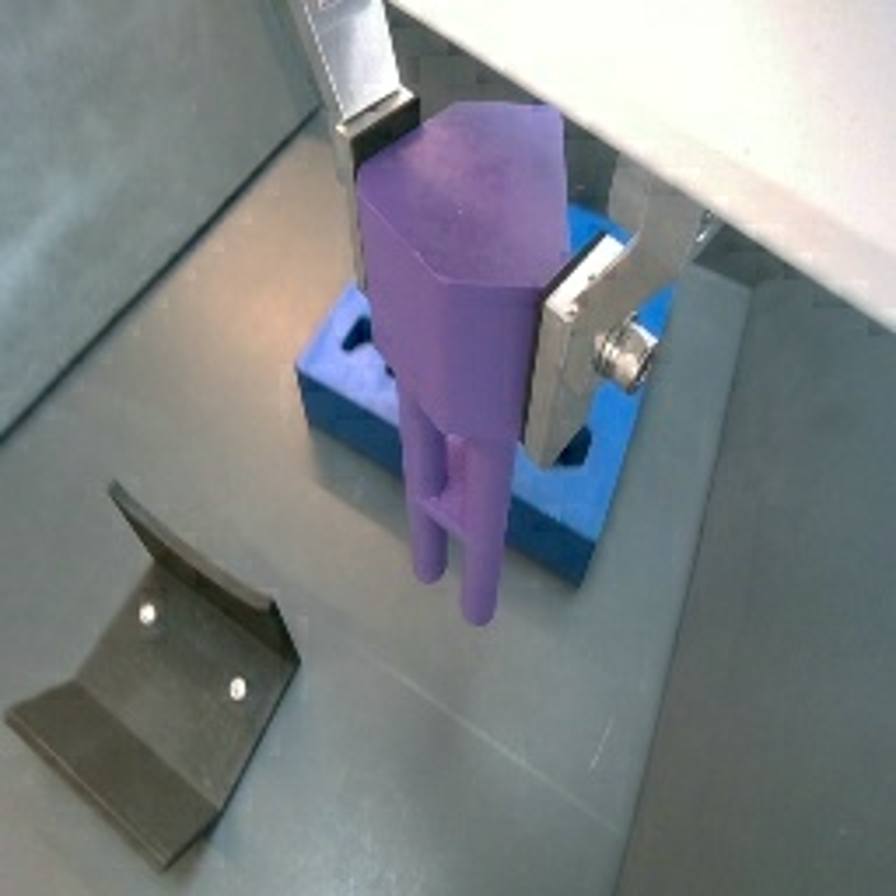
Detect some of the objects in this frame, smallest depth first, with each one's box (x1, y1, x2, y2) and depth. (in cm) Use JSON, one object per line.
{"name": "black metal bracket", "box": [7, 483, 301, 868], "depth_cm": 32.4}
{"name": "blue block", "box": [298, 206, 672, 584], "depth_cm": 33.9}

